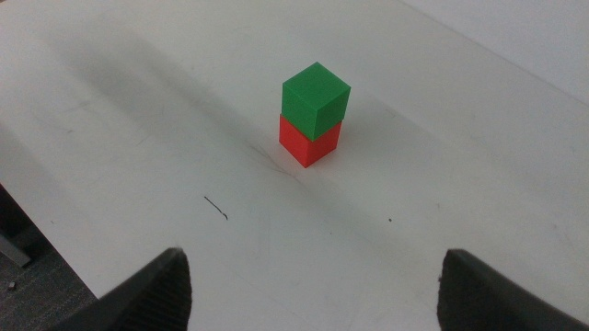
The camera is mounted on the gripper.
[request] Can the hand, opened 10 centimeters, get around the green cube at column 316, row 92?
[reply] yes
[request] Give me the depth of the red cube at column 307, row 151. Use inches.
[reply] 18.1 inches
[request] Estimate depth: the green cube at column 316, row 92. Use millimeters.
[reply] 409 millimeters
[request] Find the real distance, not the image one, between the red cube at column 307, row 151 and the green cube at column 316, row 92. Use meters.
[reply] 0.075 meters
